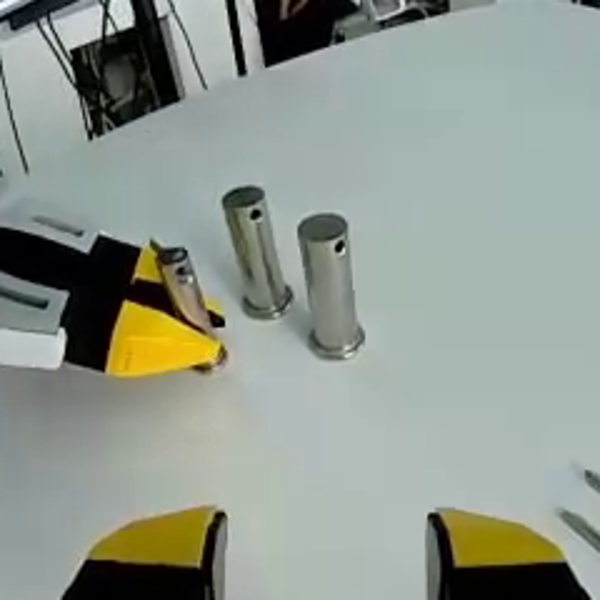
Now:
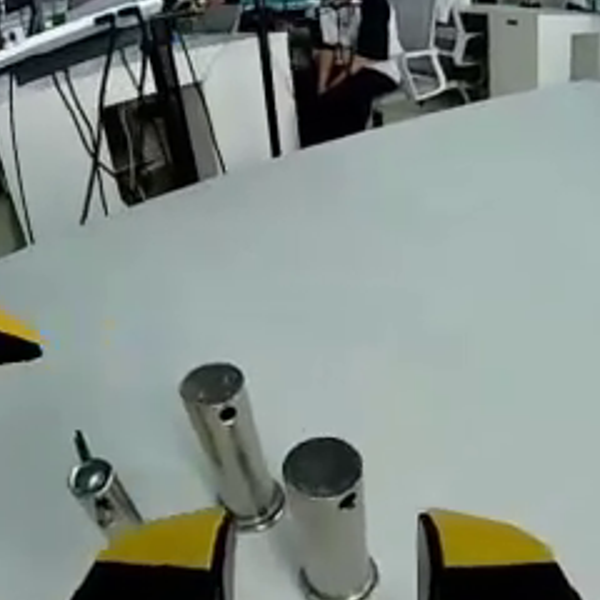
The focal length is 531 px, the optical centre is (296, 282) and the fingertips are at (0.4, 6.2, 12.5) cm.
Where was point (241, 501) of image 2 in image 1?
[263, 297]
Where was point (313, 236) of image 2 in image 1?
[293, 131]
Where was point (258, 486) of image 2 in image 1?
[275, 286]
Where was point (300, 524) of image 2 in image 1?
[308, 292]
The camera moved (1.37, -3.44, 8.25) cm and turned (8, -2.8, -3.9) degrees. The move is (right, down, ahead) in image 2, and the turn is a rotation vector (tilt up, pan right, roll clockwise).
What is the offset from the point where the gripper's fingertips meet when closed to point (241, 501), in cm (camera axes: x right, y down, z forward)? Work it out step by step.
Match in image 1: (263, 297)
Lens distortion: too large to triangulate
Depth by eye ≈ 16.8 cm
Right of the camera ≈ -1.9 cm
Down from the camera ≈ 7.4 cm
Offset = (right, down, depth) − fingertips = (-1.9, 7.4, 16.8) − (0.4, 6.2, 12.5) = (-2.3, 1.2, 4.3) cm
Would the fingertips close on that exact spot? no
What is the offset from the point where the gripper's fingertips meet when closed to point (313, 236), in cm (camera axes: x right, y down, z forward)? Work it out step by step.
Match in image 1: (293, 131)
Lens distortion: too large to triangulate
Depth by eye ≈ 36.9 cm
Right of the camera = (x − centre x) × depth ÷ focal length = (313 − 296) × 36.9 ÷ 531 = 1.2 cm
Down from the camera = (y − centre y) × depth ÷ focal length = (236 − 282) × 36.9 ÷ 531 = -3.2 cm
Offset = (right, down, depth) − fingertips = (1.2, -3.2, 36.9) − (0.4, 6.2, 12.5) = (0.8, -9.4, 24.4) cm
Would the fingertips close on that exact spot? no
